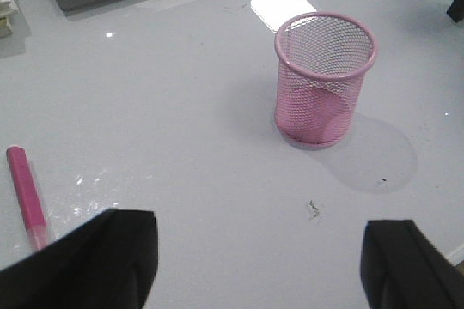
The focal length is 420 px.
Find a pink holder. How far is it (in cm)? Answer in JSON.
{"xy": [326, 50], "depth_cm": 41.1}
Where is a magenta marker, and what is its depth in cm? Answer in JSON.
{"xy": [29, 203], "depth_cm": 36.2}
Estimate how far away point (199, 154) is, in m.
0.413
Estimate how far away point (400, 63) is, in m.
0.497
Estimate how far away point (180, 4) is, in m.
0.553
